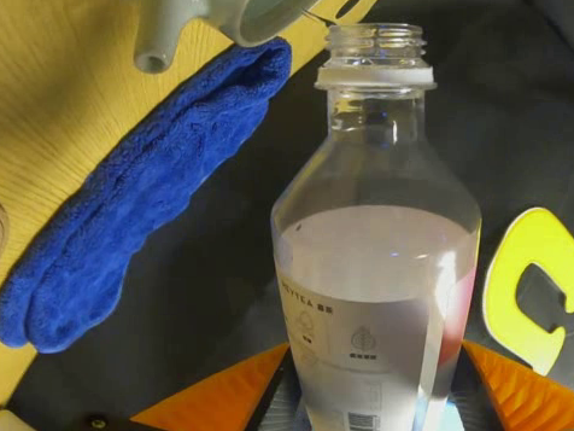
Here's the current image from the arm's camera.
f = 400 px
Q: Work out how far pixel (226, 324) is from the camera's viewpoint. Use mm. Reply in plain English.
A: The z-distance from the camera to pixel (226, 324) is 522 millimetres.
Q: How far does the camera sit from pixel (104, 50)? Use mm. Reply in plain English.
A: Pixel (104, 50) has a depth from the camera of 179 millimetres.
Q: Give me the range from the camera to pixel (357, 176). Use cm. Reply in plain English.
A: In this image, the depth of pixel (357, 176) is roughly 9.1 centimetres.
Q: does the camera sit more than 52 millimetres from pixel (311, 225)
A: yes
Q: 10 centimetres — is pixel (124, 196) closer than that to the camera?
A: no
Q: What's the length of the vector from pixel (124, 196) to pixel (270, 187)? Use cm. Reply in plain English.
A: Measured point to point, pixel (124, 196) and pixel (270, 187) are 30.6 centimetres apart.
